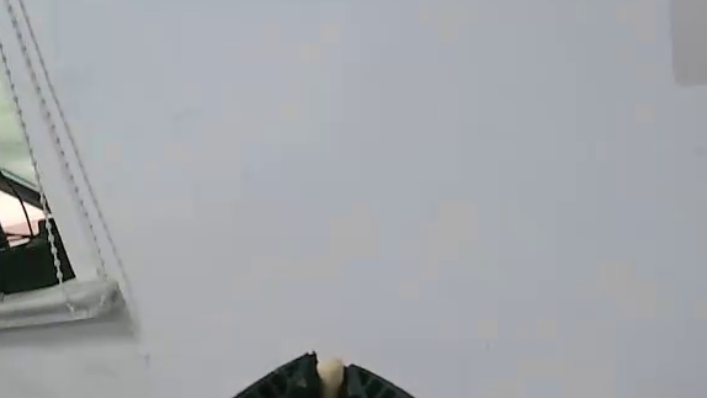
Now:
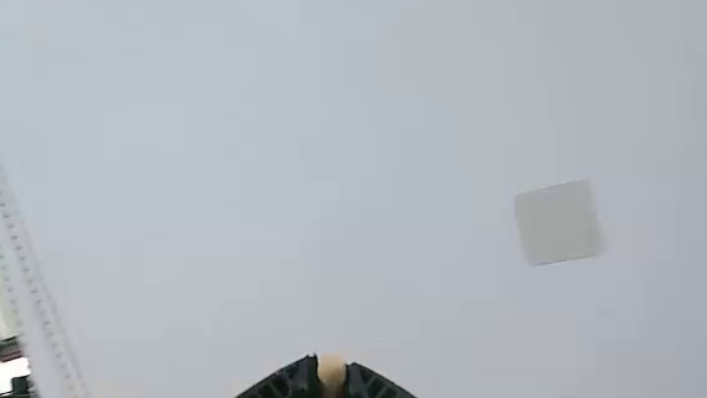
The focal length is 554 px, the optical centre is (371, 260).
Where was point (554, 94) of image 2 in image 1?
out of view
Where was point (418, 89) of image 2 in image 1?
out of view
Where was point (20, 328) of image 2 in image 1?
[33, 156]
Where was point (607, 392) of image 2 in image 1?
out of view
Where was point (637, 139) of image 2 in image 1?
out of view
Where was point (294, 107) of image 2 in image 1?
out of view
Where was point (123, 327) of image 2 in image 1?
[144, 161]
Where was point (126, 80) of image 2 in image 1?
out of view
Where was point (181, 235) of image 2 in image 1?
[209, 49]
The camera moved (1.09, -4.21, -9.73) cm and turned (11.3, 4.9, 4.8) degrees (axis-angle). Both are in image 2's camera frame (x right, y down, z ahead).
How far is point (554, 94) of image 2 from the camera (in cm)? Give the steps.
In image 1: out of view, so can't triangulate
Estimated depth ≈ 42.5 cm
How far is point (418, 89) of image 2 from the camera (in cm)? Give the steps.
In image 1: out of view, so can't triangulate
Estimated depth ≈ 45.9 cm
